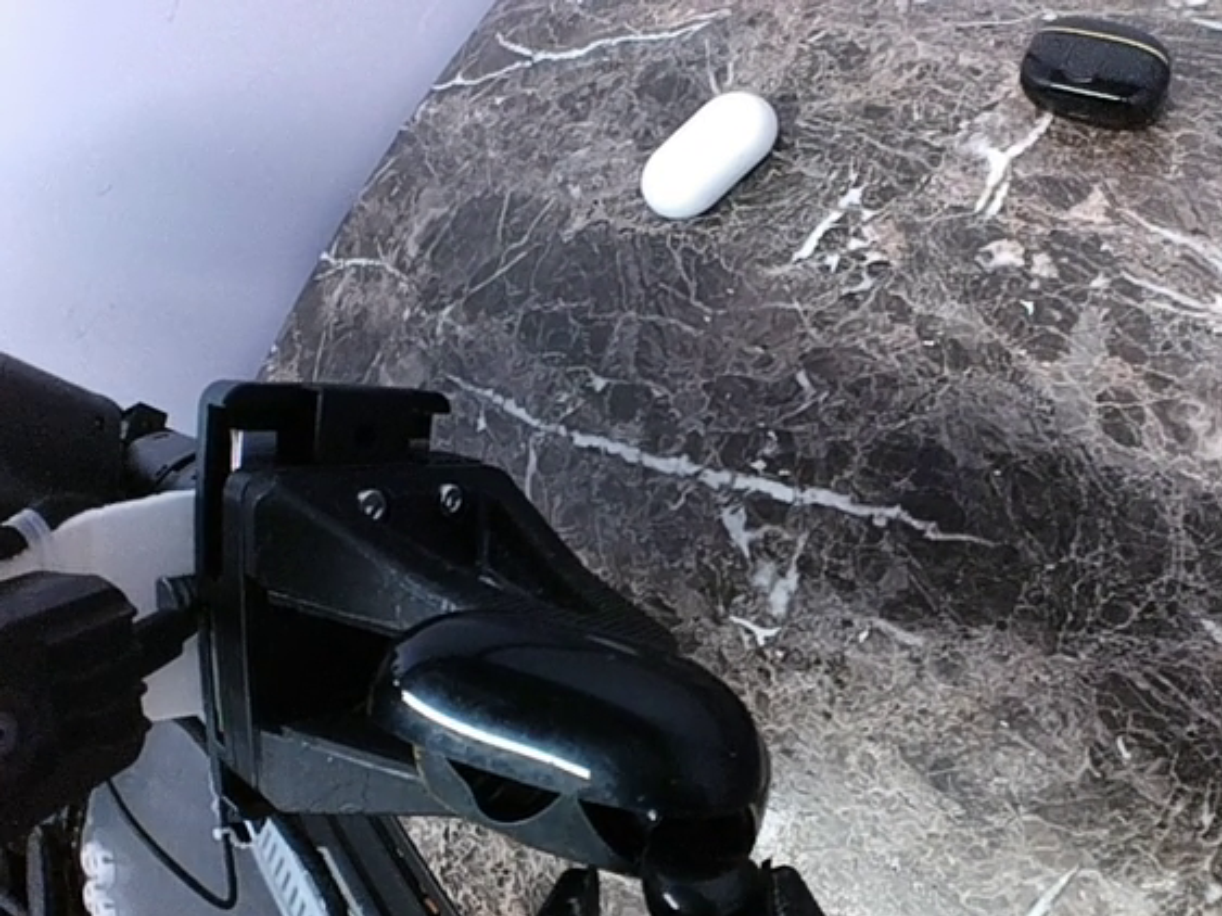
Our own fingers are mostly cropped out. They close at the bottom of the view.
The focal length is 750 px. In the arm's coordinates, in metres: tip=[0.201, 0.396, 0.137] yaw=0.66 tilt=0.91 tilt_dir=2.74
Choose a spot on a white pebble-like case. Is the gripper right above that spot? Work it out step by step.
White pebble-like case: pixel (726, 140)
Spot straight below the gripper: (676, 900)
Offset right in the picture ≈ -0.041 m (measured parallel to the ground, though from here the point appears right of the landing spot)
Offset up in the picture ≈ 0.254 m
Picture right, in the arm's axes = (cos(yaw), sin(yaw)) = (cos(0.66), sin(0.66)) = (0.790, 0.613)
Picture up, in the arm's axes = (-sin(yaw), cos(yaw)) = (-0.613, 0.790)
Move = offset right × picture right + offset up × picture up = -0.041 × (0.790, 0.613) + 0.254 × (-0.613, 0.790) = (-0.188, 0.176) m
New position = tip + move = (0.201, 0.396) + (-0.188, 0.176) = (0.013, 0.572) m
Distance to move = √((-0.188)² + 0.176²) = 0.258 m
Lined up (within 0.02 m)? 0.258 ≥ 0.02, so no
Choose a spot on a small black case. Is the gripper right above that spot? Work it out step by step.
Small black case: pixel (1092, 70)
Spot straight below the gripper: (676, 900)
Offset right in the picture ≈ 0.103 m
Offset up in the picture ≈ 0.224 m
Picture right, in the arm's axes = (cos(yaw), sin(yaw)) = (cos(0.66), sin(0.66)) = (0.790, 0.613)
Picture up, in the arm's axes = (-sin(yaw), cos(yaw)) = (-0.613, 0.790)
Move = offset right × picture right + offset up × picture up = 0.103 × (0.790, 0.613) + 0.224 × (-0.613, 0.790) = (-0.056, 0.240) m
New position = tip + move = (0.201, 0.396) + (-0.056, 0.240) = (0.145, 0.636) m
Distance to move = √((-0.056)² + 0.240²) = 0.246 m
Lined up (within 0.02 m)? 0.246 ≥ 0.02, so no
